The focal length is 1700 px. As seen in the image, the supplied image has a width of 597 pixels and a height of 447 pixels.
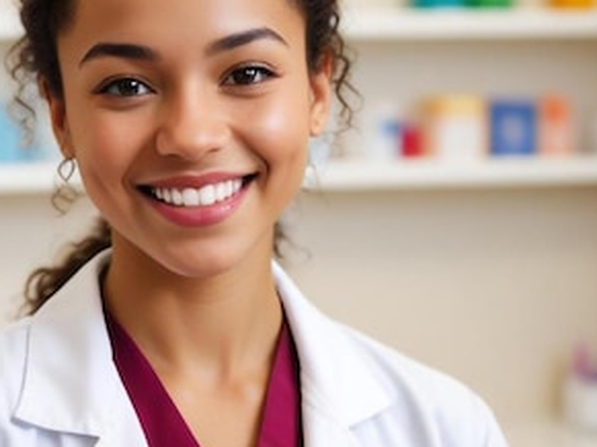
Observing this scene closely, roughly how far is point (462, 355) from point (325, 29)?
2195 mm

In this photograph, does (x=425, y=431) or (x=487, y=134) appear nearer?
(x=425, y=431)

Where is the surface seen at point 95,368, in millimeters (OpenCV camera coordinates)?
(-174, 124, 1449)

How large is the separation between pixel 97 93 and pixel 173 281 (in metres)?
0.19

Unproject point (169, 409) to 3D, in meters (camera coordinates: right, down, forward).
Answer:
(-0.11, 0.16, 1.45)

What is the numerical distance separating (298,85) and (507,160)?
2.11 meters

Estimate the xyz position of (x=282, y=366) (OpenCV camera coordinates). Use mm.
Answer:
(-15, 129, 1540)

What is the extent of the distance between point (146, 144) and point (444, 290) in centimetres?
238

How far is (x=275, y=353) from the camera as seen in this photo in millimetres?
1552

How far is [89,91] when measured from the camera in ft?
4.50

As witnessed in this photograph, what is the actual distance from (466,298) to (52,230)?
3.02 feet

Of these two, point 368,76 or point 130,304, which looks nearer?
point 130,304

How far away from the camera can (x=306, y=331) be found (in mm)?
1558

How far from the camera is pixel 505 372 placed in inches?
147

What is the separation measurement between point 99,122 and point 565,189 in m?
2.51

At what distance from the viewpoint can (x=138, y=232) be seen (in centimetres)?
139

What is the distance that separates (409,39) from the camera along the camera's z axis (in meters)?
3.59

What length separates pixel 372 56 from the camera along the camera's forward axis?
3.58 metres

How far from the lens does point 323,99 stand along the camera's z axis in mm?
1561

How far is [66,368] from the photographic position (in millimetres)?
1446

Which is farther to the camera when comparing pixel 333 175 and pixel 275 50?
pixel 333 175
